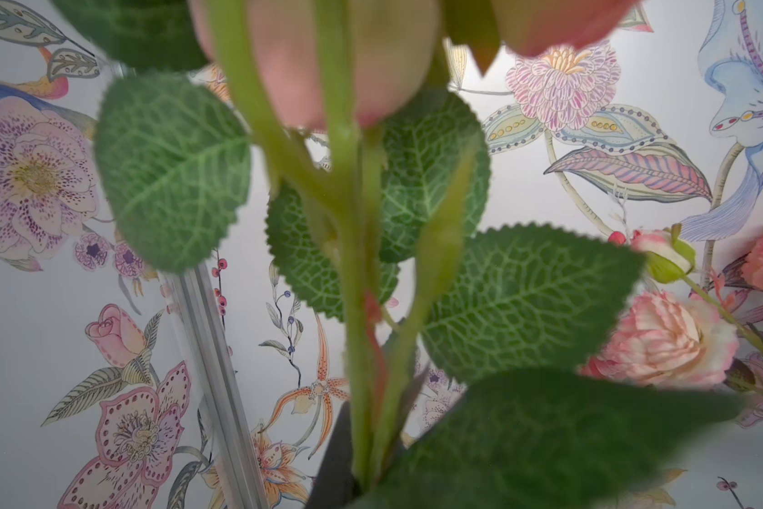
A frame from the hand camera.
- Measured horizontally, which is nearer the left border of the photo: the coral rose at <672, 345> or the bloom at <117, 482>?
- the bloom
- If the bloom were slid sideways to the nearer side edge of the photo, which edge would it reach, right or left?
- left
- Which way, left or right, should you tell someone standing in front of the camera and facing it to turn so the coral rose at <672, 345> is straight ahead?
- left
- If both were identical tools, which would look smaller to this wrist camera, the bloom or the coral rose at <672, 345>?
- the bloom
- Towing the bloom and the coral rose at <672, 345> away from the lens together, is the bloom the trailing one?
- no
